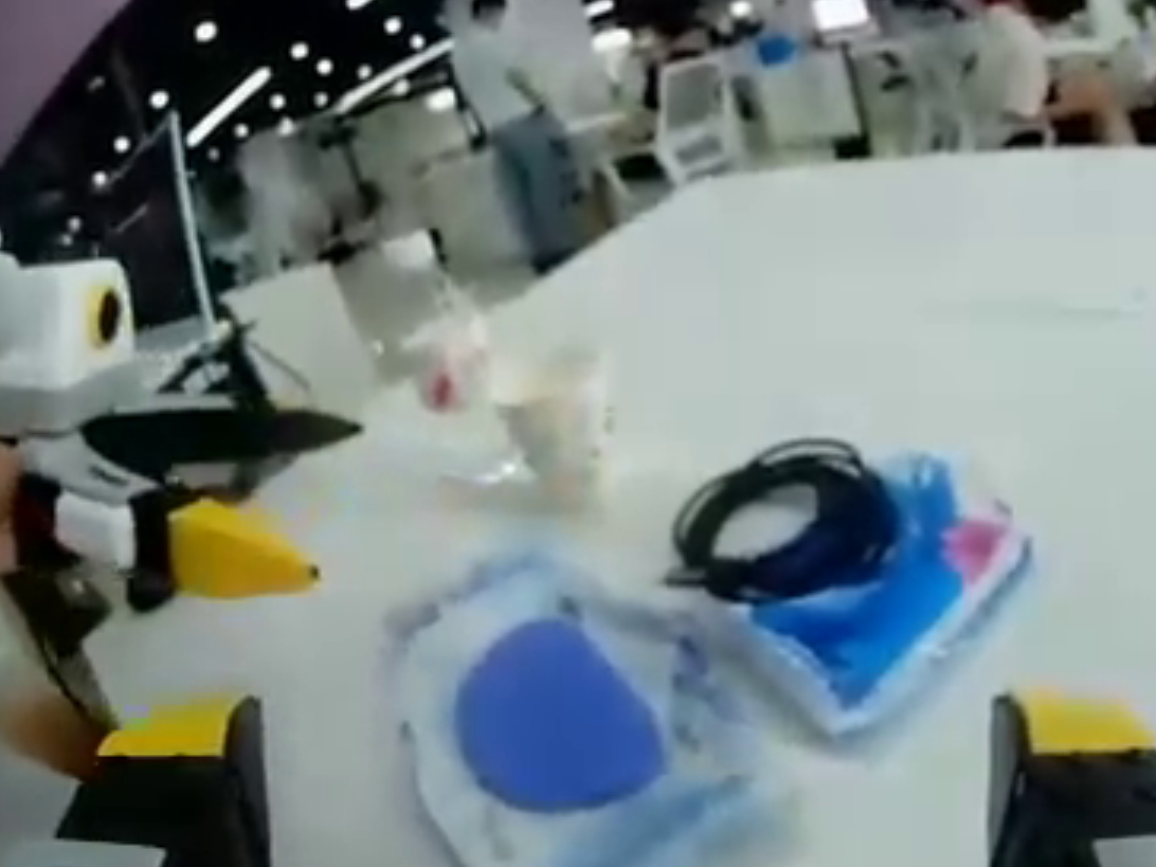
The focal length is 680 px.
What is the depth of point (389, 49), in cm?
427.9
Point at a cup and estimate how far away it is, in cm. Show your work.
Position in the image: (554, 401)
Edge pixels: (543, 360), (574, 500)
Size in the image = √((574 − 543)² + (500 − 360)²) = 143 px
Actual size ≈ 8.5 cm
Depth = focal length × actual size ÷ size in the image = 680 × 8.5 ÷ 143 = 40.4 cm
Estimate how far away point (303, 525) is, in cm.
49.3
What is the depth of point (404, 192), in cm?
455.9
